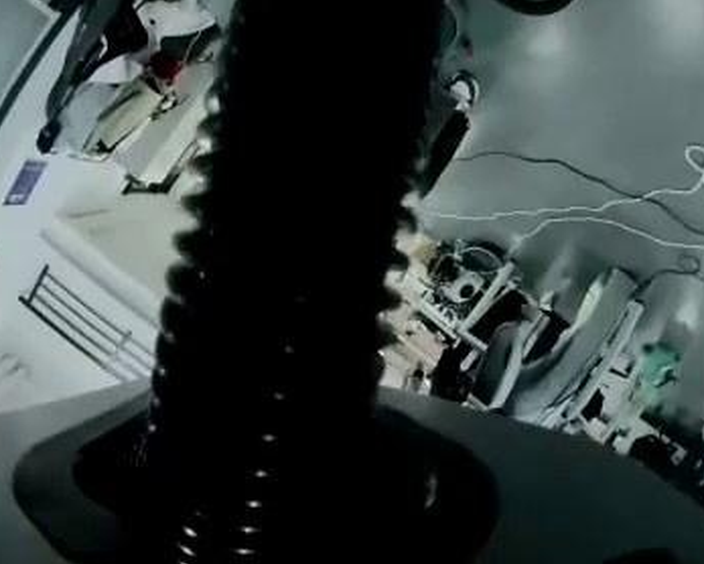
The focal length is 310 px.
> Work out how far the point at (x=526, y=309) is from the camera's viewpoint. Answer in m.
3.04
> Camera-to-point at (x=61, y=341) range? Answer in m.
2.73
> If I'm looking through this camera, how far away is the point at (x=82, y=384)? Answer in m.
2.98
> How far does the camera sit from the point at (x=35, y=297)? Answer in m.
2.46
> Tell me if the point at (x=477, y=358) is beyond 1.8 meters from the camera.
yep
